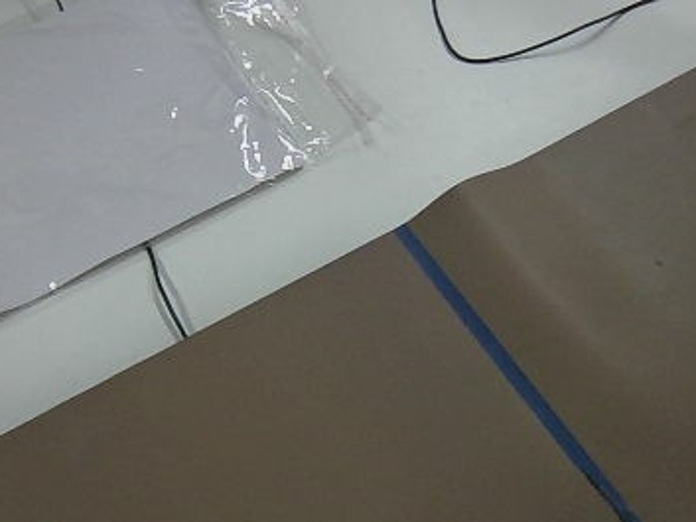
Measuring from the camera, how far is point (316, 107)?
2.659 feet

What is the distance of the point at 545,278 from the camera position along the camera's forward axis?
0.567 m

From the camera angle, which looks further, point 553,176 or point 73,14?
point 73,14

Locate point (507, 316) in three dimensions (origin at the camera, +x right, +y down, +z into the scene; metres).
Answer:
(0.097, 0.034, 0.554)

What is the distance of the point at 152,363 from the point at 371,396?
5.35 inches

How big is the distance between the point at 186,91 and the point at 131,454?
1.295 feet

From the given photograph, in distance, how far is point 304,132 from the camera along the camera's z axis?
2.609ft

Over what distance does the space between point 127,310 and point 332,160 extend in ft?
0.682

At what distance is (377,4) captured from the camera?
2.883 feet

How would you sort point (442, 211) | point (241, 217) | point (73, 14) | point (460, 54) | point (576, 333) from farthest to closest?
point (73, 14)
point (460, 54)
point (241, 217)
point (442, 211)
point (576, 333)

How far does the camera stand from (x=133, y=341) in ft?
2.270

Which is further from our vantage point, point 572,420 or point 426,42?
point 426,42

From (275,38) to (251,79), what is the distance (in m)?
0.054

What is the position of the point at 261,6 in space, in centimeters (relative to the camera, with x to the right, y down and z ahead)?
(-8.1, -23.9, 88.7)

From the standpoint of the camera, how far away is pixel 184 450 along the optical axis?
1.726ft

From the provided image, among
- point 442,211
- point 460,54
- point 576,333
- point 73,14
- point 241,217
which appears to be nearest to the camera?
point 576,333

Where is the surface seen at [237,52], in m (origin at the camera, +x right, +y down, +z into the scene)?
(-0.100, -0.189, 0.856)

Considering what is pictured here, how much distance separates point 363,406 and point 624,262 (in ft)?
0.618

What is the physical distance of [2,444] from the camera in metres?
0.541

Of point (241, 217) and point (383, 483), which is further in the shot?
point (241, 217)

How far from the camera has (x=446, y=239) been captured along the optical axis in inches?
23.24

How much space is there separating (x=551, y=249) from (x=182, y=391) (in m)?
0.245

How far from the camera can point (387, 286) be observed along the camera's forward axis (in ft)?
1.888
